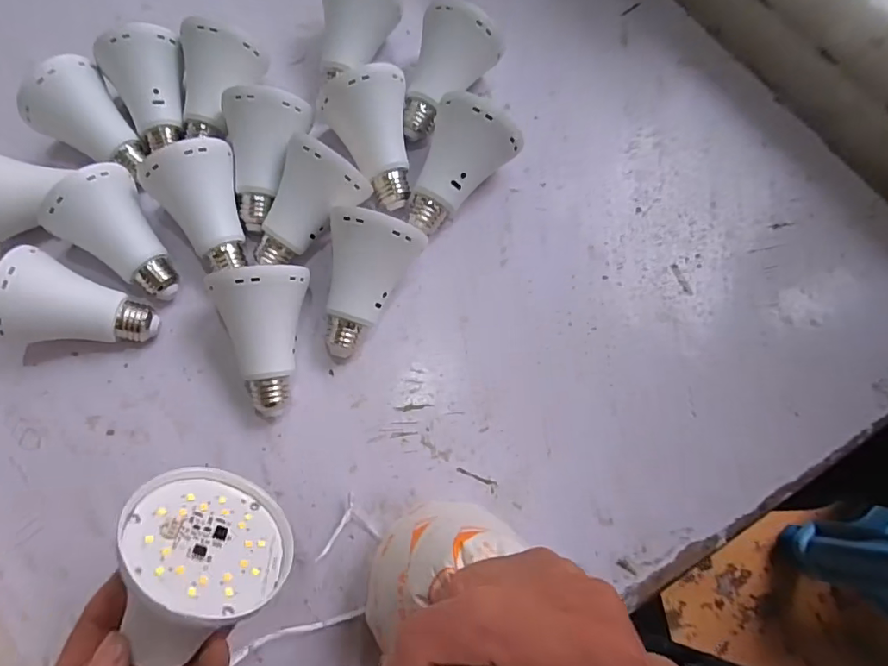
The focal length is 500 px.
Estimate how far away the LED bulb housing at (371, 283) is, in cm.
31.8
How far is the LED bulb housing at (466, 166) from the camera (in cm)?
33.9
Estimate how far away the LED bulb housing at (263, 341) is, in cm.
31.0
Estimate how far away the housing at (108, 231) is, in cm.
33.6
